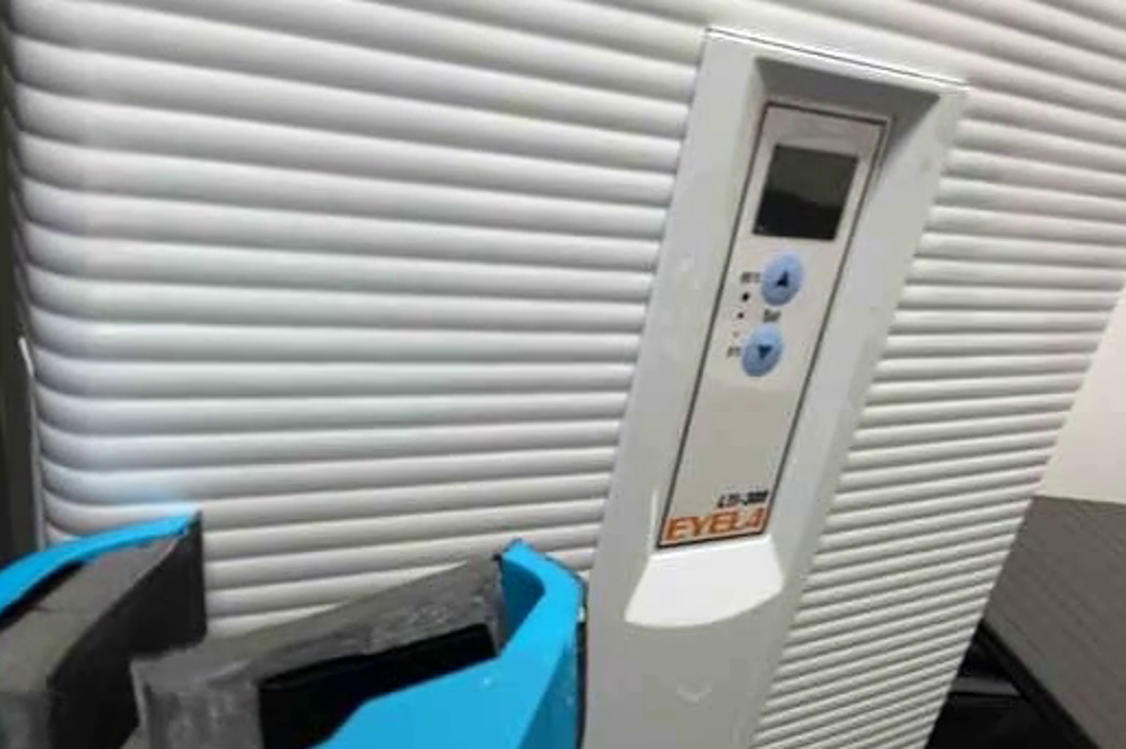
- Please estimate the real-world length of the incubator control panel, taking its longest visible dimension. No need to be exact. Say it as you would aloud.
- Eleven centimetres
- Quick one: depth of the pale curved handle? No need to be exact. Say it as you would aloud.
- Twenty-eight centimetres
